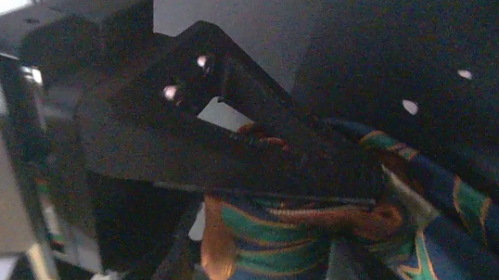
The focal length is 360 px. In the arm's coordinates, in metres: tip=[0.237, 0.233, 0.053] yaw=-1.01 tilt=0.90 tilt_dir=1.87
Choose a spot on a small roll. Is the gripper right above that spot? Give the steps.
Small roll: at (273, 257)
Going straight down, the gripper lands at: (366, 203)
Gap right in the image ≈ 0.000 m
Gap up in the image ≈ -0.004 m
Image right, in the arm's axes = (cos(yaw), sin(yaw)) = (cos(-1.01), sin(-1.01)) = (0.532, -0.847)
Image up, in the arm's axes = (-sin(yaw), cos(yaw)) = (0.847, 0.532)
Move = gap right * image right + gap up * image up = 0.000 * (0.532, -0.847) + (-0.004) * (0.847, 0.532) = (-0.003, -0.002) m
Goal = tip + move = (0.237, 0.233) + (-0.003, -0.002) = (0.234, 0.231) m
Length of the move = sqrt((-0.003)^2 + (-0.002)^2) = 0.004 m
Lined up (within 0.02 m)? 0.004 < 0.02, so yes
